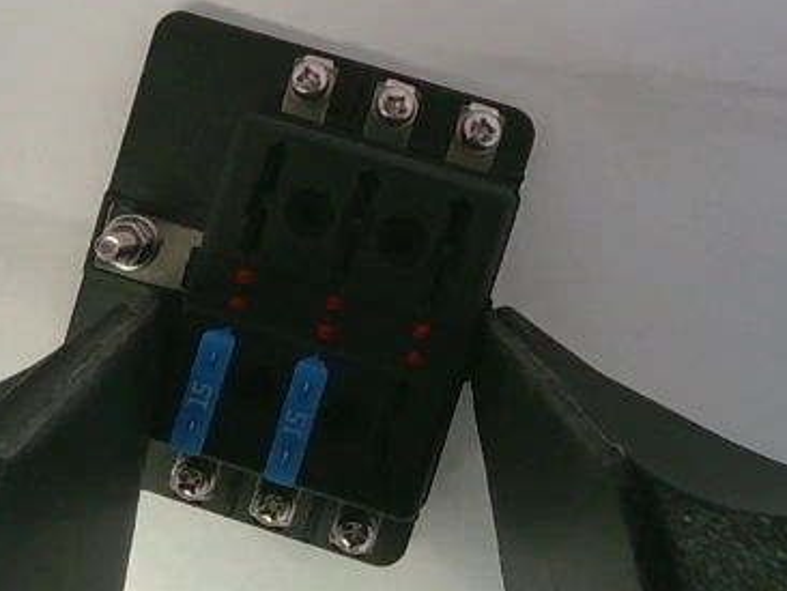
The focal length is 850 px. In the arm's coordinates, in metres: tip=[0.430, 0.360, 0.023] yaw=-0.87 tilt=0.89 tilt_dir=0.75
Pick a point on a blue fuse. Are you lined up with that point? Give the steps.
Blue fuse: pixel (310, 375)
Where the gripper would land if lowered straight down: (300, 322)
Error right in the picture ≈ 0.004 m
Error up in the picture ≈ -0.006 m
Picture right, in the arm's axes = (cos(yaw), sin(yaw)) = (cos(-0.87), sin(-0.87)) = (0.645, -0.764)
Picture up, in the arm's axes = (-sin(yaw), cos(yaw)) = (0.764, 0.645)
Move = error right * picture right + error up * picture up = 0.004 * (0.645, -0.764) + (-0.006) * (0.764, 0.645) = (-0.002, -0.007) m
Target = tip + move = (0.430, 0.360) + (-0.002, -0.007) = (0.428, 0.353) m
Distance to move = sqrt((-0.002)^2 + (-0.007)^2) = 0.007 m
Lined up (within 0.02 m)? 0.007 < 0.02, so yes
